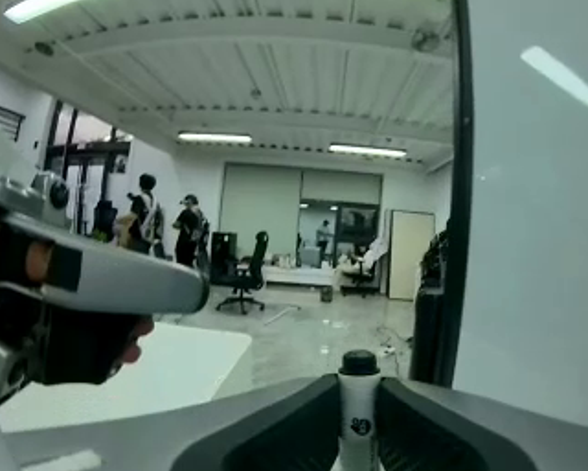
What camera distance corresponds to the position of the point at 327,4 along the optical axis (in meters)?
1.719

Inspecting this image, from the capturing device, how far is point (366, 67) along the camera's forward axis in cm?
243.7

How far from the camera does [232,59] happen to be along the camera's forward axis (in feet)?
8.639

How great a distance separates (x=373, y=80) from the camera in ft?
8.710

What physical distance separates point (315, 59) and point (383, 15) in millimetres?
876

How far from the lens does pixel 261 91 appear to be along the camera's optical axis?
3242 mm

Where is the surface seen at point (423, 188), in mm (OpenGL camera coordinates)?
(2127, 810, -4254)

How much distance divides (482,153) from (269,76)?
10.665 ft

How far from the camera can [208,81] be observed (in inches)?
122.36

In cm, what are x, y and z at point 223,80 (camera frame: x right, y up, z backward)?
(-87.3, 176.0, -305.3)

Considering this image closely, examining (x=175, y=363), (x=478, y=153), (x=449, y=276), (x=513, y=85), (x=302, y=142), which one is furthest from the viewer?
(x=302, y=142)

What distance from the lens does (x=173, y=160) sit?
490.5cm

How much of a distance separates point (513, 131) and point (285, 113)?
4.004m

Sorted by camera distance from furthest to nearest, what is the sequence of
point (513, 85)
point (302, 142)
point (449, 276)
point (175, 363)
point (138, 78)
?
point (302, 142) → point (138, 78) → point (175, 363) → point (449, 276) → point (513, 85)

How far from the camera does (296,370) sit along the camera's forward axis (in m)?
2.243

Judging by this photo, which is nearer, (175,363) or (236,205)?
(175,363)

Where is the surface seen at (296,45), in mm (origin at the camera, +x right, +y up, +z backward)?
(-51, 1715, -2288)

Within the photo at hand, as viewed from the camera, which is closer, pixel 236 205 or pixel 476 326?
pixel 476 326

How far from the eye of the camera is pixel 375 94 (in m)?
2.943

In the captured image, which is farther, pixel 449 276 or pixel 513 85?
pixel 449 276

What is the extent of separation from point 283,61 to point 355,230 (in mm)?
2807

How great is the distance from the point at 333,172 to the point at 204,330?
342.9 cm
